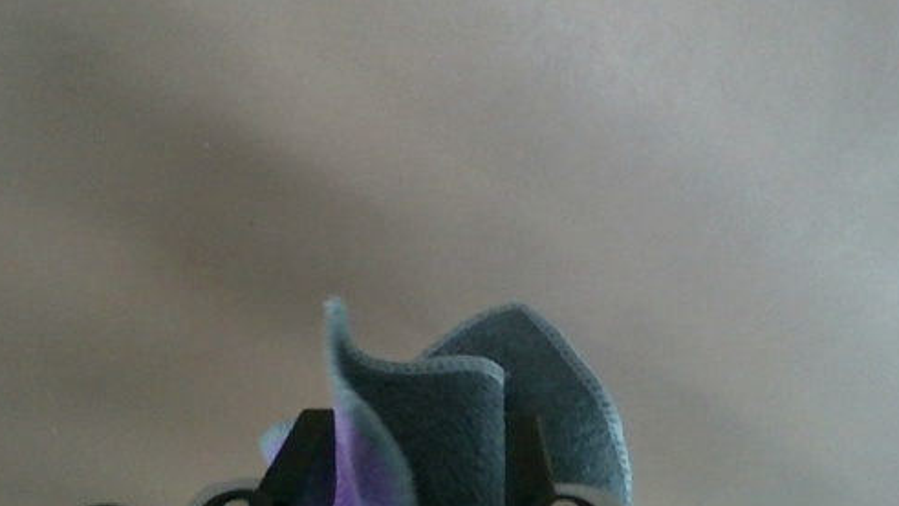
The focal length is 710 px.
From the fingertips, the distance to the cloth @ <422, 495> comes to 0.6 in.
